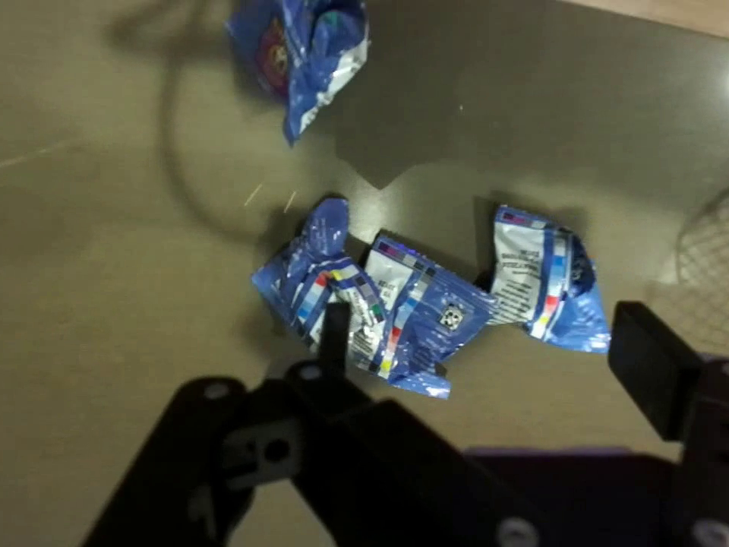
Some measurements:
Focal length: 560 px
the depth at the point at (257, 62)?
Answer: ~25.1 cm
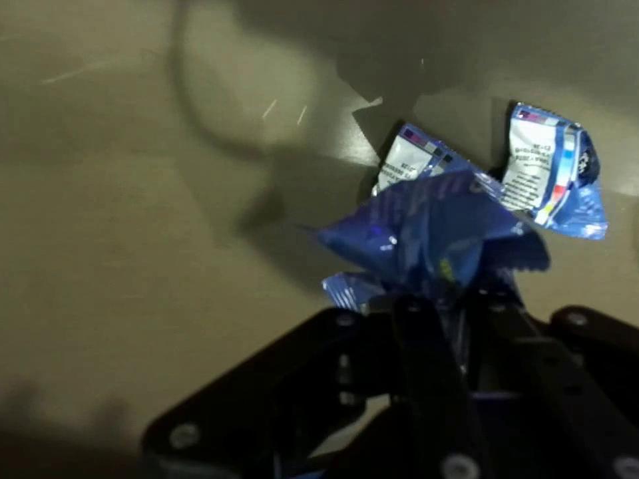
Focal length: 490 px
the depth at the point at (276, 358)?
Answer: ~10.6 cm
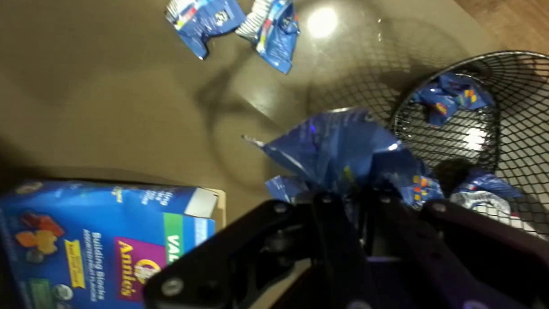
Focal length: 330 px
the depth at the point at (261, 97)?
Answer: ~37.4 cm
